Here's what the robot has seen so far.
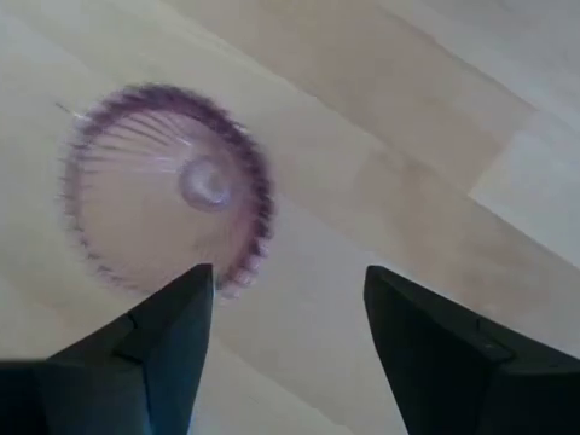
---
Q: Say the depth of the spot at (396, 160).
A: 19.1 cm or so.
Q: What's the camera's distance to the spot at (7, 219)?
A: Around 21.8 cm.
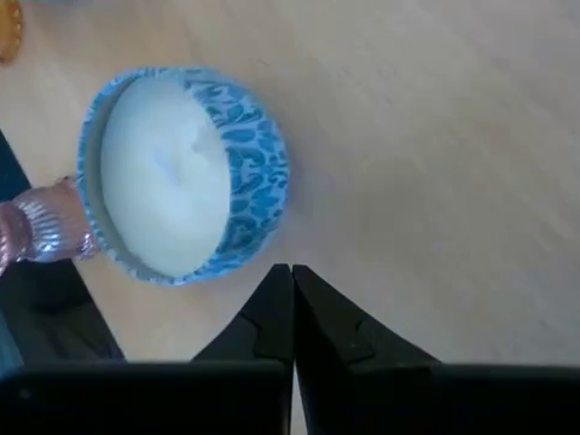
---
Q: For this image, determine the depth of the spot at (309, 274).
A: It's roughly 9.7 cm from the lens.
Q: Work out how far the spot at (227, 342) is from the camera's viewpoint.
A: 6.4 cm.
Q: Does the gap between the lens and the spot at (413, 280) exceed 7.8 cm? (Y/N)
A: Y
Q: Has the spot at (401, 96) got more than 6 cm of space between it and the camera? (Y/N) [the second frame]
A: Y
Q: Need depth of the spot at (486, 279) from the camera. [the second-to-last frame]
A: I'd estimate 19.9 cm.
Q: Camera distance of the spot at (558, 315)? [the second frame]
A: Close to 9.8 cm.
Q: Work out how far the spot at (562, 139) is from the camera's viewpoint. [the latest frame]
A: The spot at (562, 139) sits about 9.2 cm away.
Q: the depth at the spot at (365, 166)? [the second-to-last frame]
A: About 19.3 cm.
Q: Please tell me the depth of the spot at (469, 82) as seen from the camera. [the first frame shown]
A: Its depth is about 18.0 cm.
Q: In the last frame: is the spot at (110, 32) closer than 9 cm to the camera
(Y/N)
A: N
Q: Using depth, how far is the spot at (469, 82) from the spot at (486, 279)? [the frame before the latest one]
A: Just about 9.3 cm.
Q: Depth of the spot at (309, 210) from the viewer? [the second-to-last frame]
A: Somewhere near 20.0 cm.
